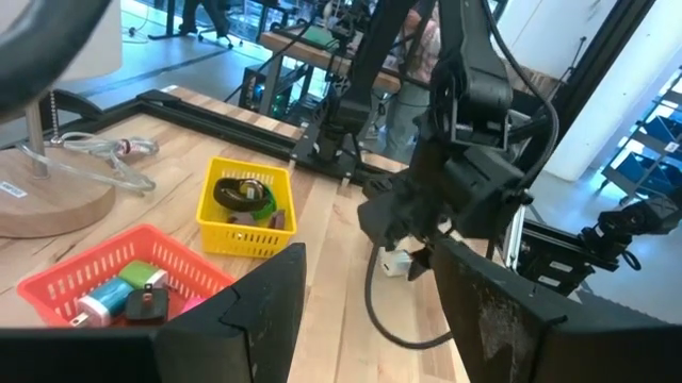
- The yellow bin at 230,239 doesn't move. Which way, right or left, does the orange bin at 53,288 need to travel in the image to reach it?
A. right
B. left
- A.
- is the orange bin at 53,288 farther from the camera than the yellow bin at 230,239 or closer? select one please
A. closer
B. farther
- A.
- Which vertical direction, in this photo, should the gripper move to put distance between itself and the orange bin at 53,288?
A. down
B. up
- B.
